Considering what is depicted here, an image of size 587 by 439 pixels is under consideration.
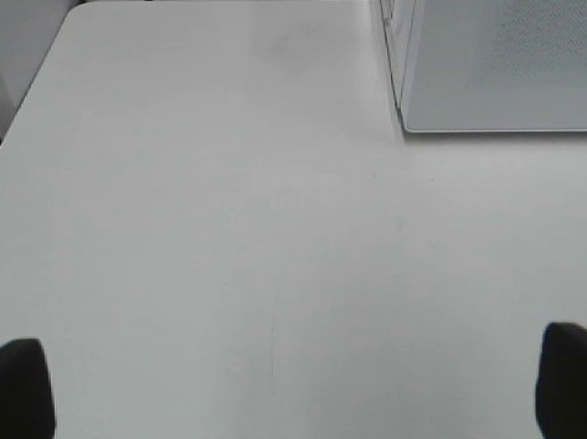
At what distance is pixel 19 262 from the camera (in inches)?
18.04

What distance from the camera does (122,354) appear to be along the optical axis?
404 mm

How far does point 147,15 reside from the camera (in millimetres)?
687

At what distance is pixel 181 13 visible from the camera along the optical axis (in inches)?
27.12

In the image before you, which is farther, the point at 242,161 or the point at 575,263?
the point at 242,161

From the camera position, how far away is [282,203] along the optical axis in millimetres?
490

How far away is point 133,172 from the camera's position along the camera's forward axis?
20.44 inches

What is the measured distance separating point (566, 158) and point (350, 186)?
18.2cm

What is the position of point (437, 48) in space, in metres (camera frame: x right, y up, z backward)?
(0.107, 0.127, -0.455)

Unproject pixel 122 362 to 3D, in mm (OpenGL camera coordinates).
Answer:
(-111, -93, -400)

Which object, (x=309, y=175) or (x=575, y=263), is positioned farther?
(x=309, y=175)

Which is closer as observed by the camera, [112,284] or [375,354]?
[375,354]

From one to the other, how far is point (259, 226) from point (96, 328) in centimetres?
14.0

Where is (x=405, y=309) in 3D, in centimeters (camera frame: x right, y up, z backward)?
(7.6, -6.2, -42.1)

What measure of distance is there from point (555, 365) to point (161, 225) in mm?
396

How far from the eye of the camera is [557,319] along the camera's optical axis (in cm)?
41.3

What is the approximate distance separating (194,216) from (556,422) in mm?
392

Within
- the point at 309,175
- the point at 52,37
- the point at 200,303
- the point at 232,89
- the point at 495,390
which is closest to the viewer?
the point at 495,390

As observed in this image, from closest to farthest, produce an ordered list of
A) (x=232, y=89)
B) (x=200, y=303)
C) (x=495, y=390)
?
1. (x=495, y=390)
2. (x=200, y=303)
3. (x=232, y=89)

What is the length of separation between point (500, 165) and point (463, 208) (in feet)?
0.20

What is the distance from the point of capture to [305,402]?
37.8 centimetres

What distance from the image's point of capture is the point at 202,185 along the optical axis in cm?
50.7

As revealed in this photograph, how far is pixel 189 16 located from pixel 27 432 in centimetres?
63.4
